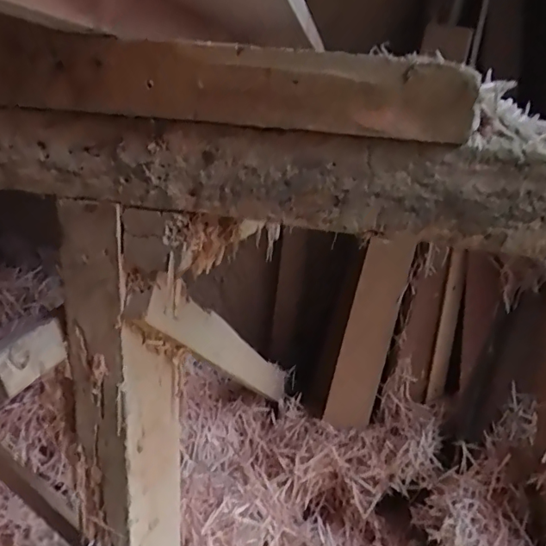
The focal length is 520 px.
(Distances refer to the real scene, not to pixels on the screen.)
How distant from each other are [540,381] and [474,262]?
8.13 inches

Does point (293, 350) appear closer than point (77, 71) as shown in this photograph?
No

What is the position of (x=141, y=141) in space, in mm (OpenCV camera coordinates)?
(-92, -92, 361)

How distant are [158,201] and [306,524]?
63.5 centimetres

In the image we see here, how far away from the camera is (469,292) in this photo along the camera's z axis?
0.88 metres

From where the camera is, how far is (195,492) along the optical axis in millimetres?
738

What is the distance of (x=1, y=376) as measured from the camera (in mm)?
342

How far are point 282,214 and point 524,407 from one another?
66.5cm

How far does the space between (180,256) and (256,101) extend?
12.0 cm

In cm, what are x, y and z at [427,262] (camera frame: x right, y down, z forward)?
(25.1, -1.7, 83.7)

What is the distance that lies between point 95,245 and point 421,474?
0.64 m

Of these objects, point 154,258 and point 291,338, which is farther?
point 291,338

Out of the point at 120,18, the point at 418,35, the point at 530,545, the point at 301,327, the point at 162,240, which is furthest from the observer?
the point at 301,327

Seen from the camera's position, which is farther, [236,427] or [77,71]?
[236,427]

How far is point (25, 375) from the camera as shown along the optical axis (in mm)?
362

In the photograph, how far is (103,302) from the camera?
0.39 m

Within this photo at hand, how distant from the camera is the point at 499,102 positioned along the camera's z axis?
360 millimetres

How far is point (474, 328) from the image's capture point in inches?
35.68

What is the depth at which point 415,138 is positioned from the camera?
32.9 centimetres

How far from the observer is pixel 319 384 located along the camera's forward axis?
1.02 metres

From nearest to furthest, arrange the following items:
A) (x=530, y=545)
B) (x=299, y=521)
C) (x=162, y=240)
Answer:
(x=162, y=240)
(x=530, y=545)
(x=299, y=521)

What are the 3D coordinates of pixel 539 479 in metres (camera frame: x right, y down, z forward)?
(0.361, 0.279, 0.697)

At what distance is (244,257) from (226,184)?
2.545 ft
